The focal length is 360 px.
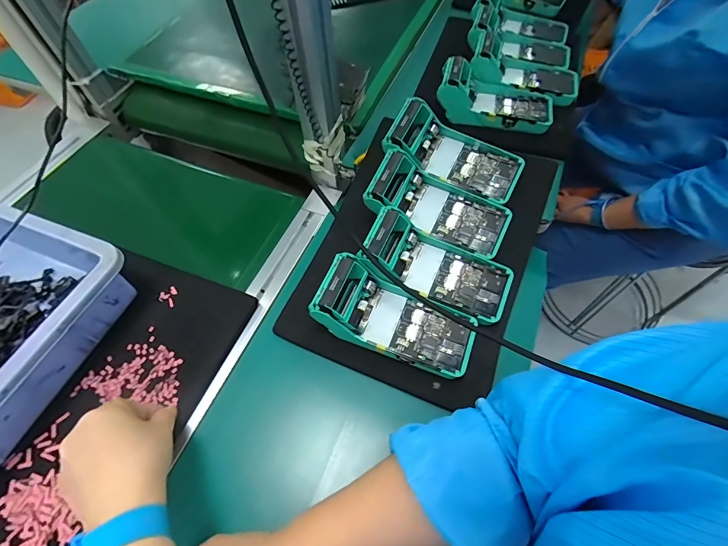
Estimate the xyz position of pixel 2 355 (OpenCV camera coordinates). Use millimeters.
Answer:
(-382, 87, 383)

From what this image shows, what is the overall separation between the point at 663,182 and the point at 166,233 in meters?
0.982

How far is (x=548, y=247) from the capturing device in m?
0.745

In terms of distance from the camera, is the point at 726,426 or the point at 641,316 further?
the point at 641,316

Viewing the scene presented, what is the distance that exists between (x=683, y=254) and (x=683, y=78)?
29.5cm

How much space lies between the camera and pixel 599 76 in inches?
23.83

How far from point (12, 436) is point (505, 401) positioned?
459 millimetres

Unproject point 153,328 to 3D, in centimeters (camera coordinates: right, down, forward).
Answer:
(-24.4, 6.4, 42.1)

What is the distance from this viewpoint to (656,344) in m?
0.253

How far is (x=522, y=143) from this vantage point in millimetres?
519

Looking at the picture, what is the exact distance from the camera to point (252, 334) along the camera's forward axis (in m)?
0.442

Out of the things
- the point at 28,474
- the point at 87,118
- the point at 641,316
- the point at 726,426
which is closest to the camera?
the point at 726,426

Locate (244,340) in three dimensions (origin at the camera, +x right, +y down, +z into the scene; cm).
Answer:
(-14.4, 8.2, 43.7)

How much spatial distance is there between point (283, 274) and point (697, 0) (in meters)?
0.584

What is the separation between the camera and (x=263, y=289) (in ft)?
1.548

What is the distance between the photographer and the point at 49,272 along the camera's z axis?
0.456 m

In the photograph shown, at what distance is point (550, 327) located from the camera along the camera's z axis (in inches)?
44.23

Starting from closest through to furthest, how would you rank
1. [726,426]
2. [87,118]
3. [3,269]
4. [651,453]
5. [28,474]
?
[726,426]
[651,453]
[28,474]
[3,269]
[87,118]

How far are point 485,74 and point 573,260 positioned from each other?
1.341 feet

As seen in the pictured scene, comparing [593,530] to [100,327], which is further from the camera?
[100,327]

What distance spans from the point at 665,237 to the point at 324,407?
610 millimetres

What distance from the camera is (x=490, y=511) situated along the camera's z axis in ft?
0.885

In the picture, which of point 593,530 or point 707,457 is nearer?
point 707,457
